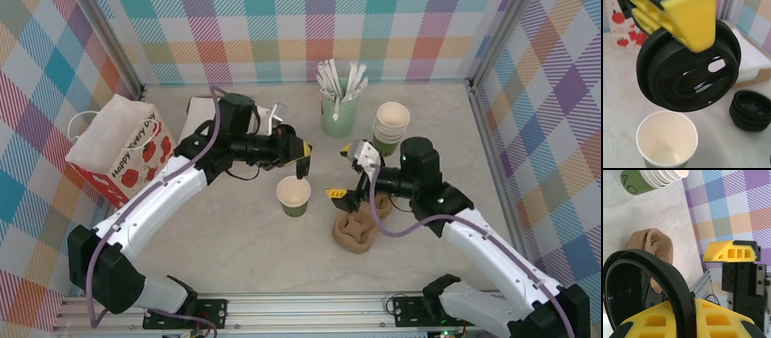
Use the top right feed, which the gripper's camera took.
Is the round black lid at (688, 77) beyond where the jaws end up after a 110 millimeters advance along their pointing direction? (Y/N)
N
